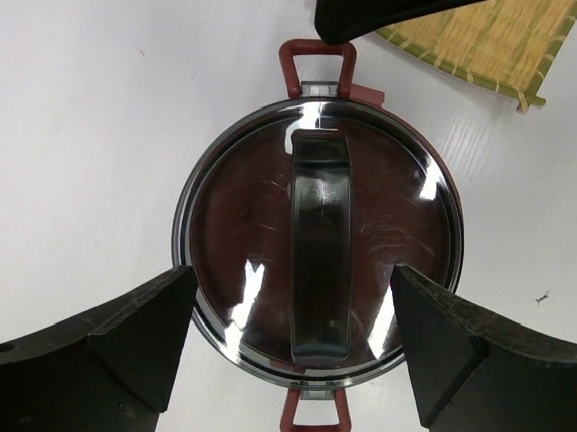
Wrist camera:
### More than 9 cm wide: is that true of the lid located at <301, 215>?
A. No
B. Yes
B

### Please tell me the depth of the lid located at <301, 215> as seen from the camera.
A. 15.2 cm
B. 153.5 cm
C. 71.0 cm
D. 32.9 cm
A

